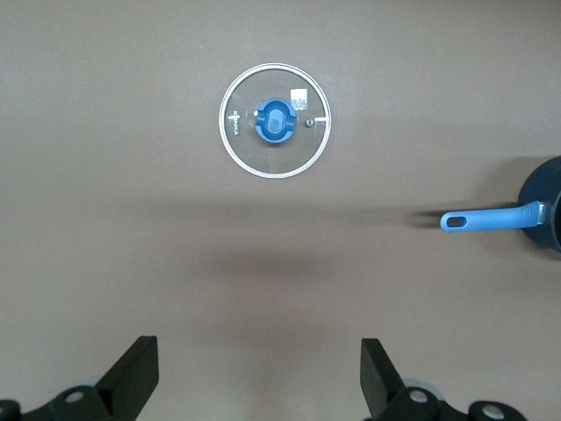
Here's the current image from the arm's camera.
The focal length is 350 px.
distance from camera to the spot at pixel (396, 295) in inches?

23.6 in.

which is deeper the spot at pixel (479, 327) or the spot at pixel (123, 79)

The spot at pixel (479, 327).

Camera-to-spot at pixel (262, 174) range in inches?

21.6 in.

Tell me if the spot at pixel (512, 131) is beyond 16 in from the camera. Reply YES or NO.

YES.

